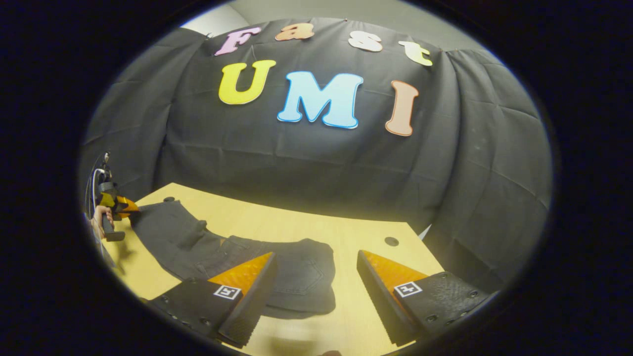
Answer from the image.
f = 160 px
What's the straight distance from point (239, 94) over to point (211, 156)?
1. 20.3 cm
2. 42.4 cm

2

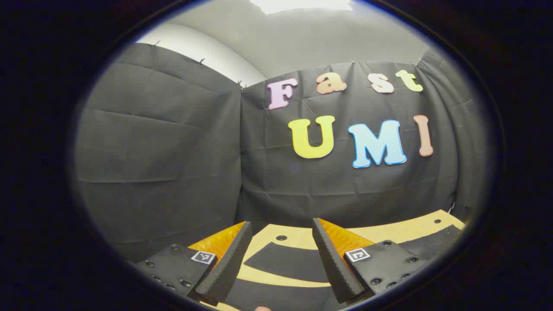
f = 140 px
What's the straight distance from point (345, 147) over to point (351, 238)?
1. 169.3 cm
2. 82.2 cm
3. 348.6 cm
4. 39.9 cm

2

